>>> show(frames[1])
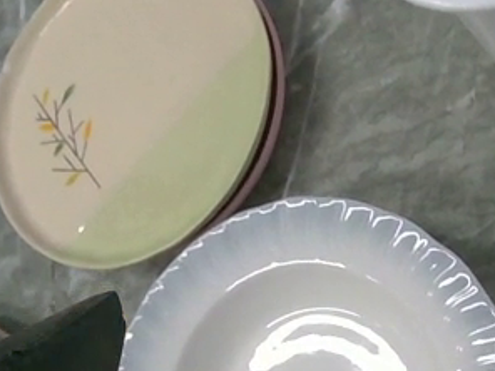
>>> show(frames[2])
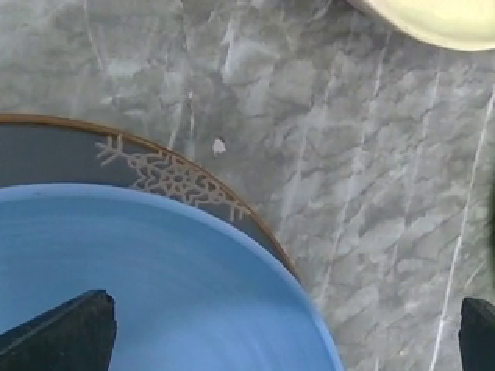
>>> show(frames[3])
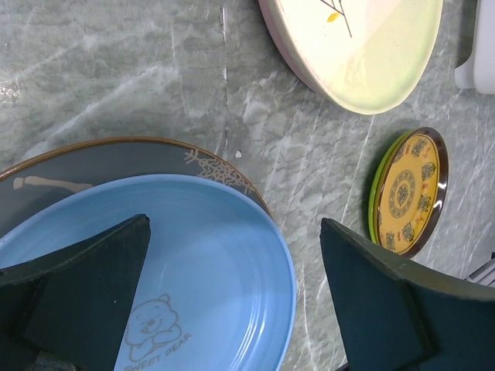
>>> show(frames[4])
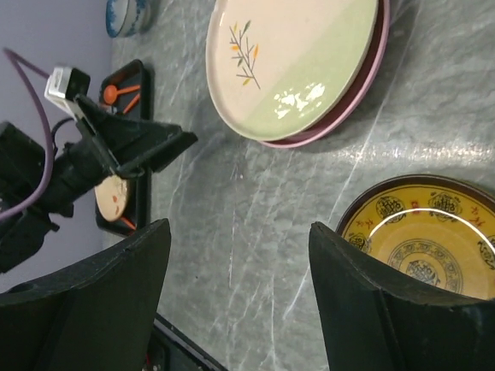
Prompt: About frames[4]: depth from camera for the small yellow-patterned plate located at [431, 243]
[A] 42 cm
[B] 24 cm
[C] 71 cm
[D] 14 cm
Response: [B] 24 cm

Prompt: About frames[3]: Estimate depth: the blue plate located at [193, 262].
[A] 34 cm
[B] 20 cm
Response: [B] 20 cm

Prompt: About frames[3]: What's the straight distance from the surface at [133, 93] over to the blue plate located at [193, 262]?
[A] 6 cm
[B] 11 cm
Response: [B] 11 cm

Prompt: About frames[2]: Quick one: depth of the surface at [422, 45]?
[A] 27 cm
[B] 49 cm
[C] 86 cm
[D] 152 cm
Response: [A] 27 cm

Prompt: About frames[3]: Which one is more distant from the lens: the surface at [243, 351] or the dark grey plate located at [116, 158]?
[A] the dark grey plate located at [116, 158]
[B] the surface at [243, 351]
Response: [B] the surface at [243, 351]

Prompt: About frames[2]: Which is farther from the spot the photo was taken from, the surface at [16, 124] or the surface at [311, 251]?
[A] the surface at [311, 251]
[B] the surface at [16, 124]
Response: [A] the surface at [311, 251]

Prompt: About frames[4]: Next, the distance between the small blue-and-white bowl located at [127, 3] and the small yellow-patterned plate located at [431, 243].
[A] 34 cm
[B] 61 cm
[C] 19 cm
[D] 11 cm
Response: [B] 61 cm

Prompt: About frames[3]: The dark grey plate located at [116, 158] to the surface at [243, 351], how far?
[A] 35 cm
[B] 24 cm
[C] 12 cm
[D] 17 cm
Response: [D] 17 cm

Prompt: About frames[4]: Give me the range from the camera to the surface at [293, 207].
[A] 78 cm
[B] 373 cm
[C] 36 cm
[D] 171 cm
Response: [C] 36 cm

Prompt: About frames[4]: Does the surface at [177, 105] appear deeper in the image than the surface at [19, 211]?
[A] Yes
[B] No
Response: [A] Yes

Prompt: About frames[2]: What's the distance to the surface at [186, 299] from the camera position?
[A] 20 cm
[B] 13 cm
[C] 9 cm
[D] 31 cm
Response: [A] 20 cm

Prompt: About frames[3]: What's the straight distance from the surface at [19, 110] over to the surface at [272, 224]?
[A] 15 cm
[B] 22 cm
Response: [A] 15 cm

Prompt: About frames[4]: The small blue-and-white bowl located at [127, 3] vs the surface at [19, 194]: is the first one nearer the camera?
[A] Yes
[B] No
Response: [B] No

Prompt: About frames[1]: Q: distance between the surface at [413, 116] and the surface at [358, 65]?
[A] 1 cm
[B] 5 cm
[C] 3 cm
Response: [B] 5 cm

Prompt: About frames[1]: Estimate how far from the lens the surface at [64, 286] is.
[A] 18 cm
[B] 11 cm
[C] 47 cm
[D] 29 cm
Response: [C] 47 cm

